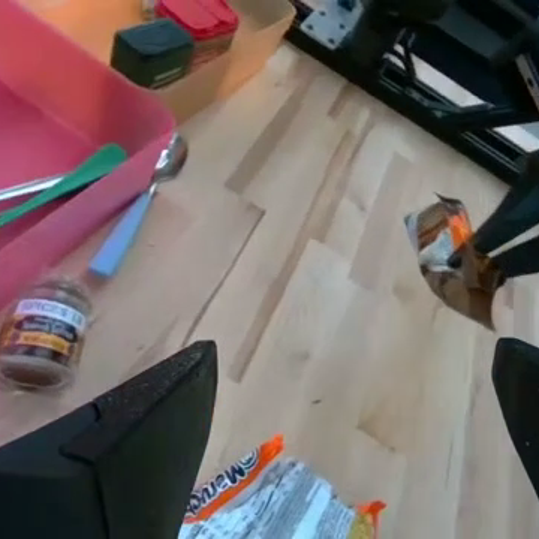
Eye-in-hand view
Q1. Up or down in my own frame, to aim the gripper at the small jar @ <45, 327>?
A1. Shift down.

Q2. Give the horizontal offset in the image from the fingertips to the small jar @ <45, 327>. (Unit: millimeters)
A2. Estimate: 148 millimeters to the left.

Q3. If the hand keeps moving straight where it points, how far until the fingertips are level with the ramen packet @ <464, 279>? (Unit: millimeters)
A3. 140 millimeters forward.

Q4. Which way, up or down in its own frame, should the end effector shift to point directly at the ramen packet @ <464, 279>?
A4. Shift down.

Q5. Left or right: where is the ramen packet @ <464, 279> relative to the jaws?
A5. It's right for the ramen packet @ <464, 279>.

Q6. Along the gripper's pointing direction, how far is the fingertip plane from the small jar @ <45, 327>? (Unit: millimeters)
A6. Something like 126 millimeters.

